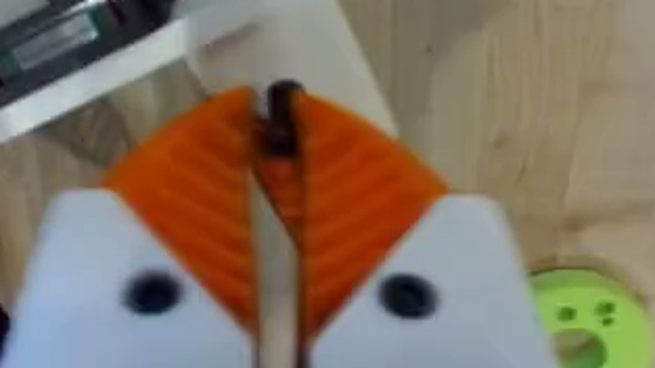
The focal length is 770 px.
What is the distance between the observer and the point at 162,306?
13.5cm

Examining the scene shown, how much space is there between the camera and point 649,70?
1.234 feet

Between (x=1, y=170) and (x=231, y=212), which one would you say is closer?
(x=231, y=212)

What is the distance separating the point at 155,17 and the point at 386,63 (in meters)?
0.218

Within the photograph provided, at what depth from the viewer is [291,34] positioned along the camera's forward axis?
0.600ft

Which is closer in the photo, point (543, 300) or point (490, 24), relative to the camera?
point (490, 24)

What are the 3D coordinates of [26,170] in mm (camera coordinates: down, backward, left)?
(-7, -395, 160)

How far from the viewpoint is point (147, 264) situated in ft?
0.459

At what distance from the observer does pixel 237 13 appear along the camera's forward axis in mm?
169

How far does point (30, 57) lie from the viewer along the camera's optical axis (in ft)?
0.533

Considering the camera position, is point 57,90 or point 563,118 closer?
point 57,90

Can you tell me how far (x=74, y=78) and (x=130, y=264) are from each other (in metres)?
0.052

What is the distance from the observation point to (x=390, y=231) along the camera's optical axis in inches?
5.93

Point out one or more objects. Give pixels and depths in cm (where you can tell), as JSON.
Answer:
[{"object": "lime-green ring", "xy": [595, 331]}, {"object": "small black screw", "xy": [283, 122]}, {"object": "holder", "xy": [34, 49], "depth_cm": 16.2}]

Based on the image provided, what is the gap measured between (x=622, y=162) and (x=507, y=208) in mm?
61

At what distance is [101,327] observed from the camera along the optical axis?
4.88 inches

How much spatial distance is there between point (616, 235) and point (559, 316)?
0.052m

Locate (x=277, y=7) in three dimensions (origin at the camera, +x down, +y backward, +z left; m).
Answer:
(-0.041, -0.175, 0.012)
